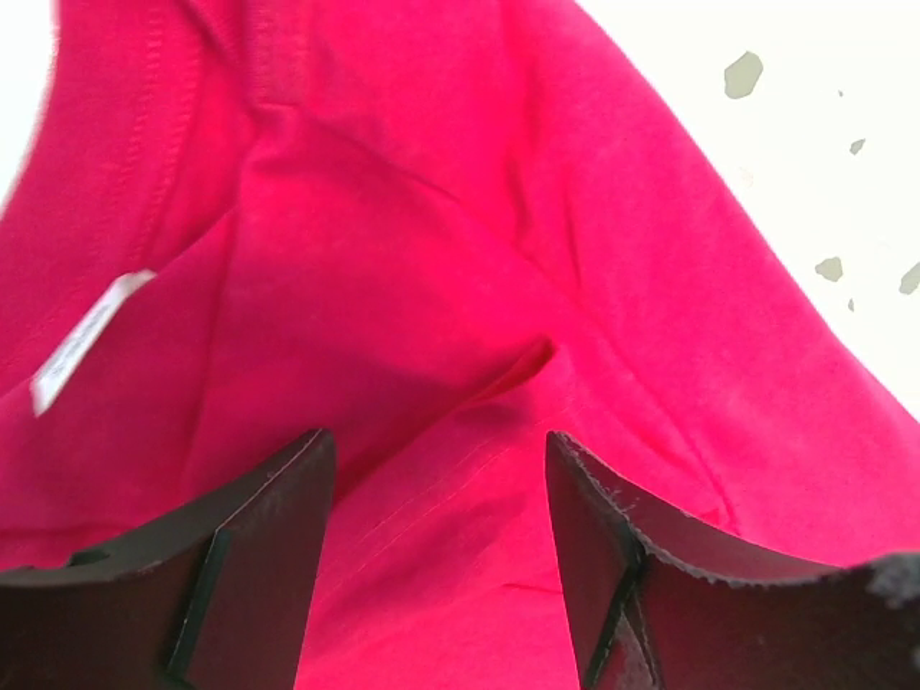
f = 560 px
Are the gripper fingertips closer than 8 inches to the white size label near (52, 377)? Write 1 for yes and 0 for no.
1

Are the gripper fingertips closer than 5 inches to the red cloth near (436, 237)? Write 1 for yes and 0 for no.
1

